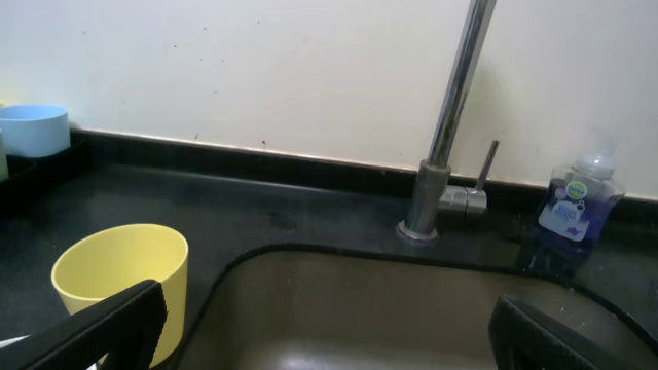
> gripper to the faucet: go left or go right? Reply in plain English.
From the hand's current position, the faucet is to the right.
